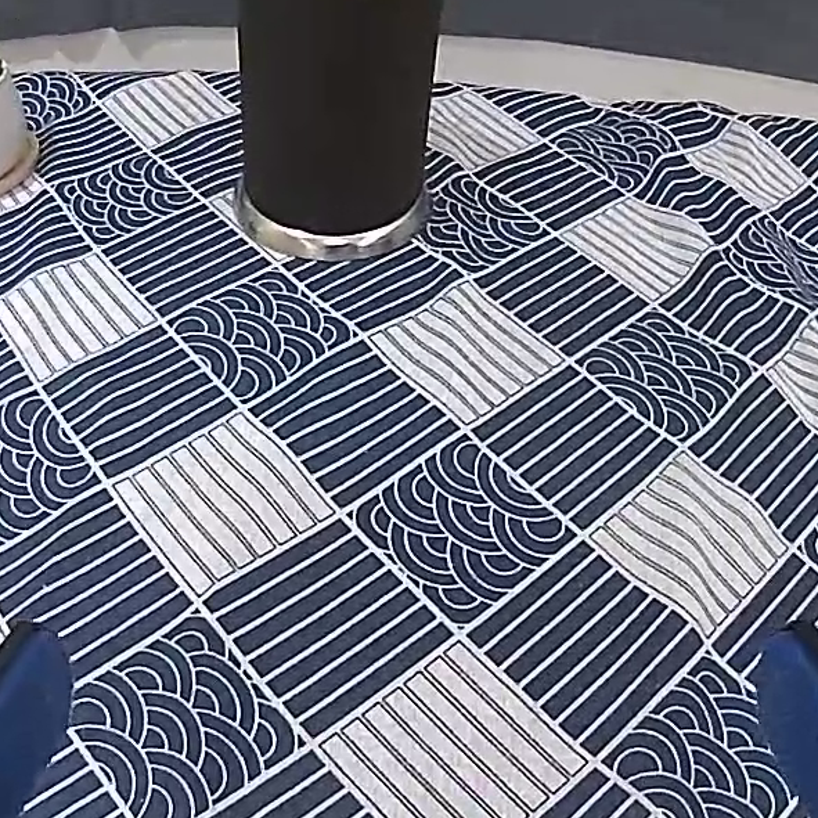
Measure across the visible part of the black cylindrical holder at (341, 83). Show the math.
True size ≈ 9.9 cm
Opposite edges: (241, 92), (431, 92)
Size in the image = 431 − 241 = 190 px
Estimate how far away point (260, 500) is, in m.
0.366
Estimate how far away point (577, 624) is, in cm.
33.7
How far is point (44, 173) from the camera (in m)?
0.507
